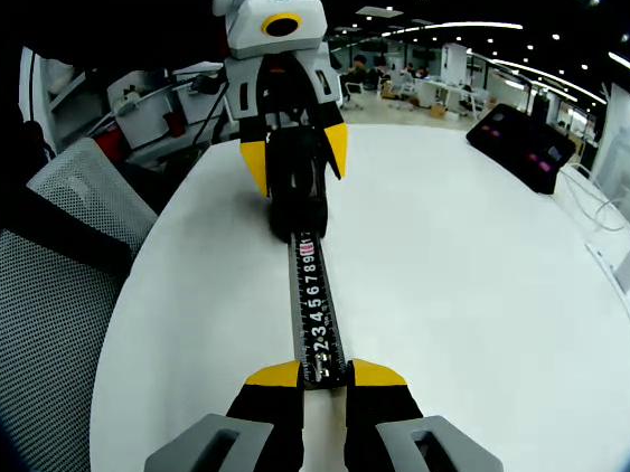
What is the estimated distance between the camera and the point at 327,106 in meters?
0.182

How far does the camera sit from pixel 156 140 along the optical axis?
980 millimetres

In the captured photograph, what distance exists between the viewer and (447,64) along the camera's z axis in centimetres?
341.0

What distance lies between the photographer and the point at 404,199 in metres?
0.244

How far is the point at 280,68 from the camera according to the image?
7.12 inches

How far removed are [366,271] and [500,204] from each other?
0.220 m

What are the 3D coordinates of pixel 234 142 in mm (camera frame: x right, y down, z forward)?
(-176, -204, 469)

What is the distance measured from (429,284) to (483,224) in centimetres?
11.7

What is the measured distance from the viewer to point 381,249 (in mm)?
189

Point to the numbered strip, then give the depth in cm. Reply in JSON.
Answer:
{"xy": [310, 308], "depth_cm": 14.4}

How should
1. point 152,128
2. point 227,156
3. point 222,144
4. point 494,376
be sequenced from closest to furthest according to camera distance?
point 494,376 → point 227,156 → point 222,144 → point 152,128

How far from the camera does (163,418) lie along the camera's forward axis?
0.298 feet

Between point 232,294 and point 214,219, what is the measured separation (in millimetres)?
111

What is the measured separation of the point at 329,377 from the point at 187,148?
1100mm

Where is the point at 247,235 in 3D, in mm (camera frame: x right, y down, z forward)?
(-64, -1, 219)

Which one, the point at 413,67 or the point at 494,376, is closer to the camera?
the point at 494,376

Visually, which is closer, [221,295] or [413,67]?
[221,295]

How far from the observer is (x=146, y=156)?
88.2cm
